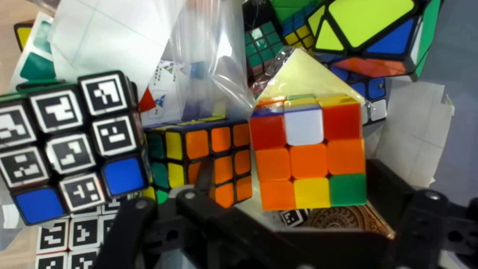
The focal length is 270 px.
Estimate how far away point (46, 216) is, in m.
0.115
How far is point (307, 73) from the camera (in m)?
0.190
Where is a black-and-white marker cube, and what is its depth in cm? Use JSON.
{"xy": [71, 145], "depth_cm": 11.1}
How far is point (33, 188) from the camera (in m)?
0.111
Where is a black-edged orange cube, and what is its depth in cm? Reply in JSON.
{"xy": [222, 139], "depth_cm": 15.9}
